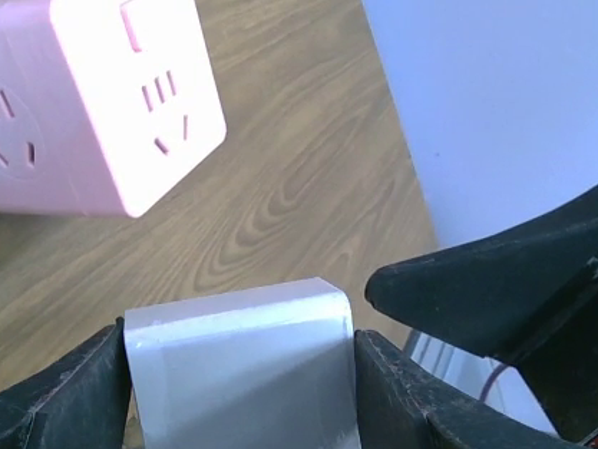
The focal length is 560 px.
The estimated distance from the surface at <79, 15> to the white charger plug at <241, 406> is 101 mm.
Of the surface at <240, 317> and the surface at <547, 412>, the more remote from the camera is the surface at <547, 412>.
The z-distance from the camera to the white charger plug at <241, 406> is 131 mm.
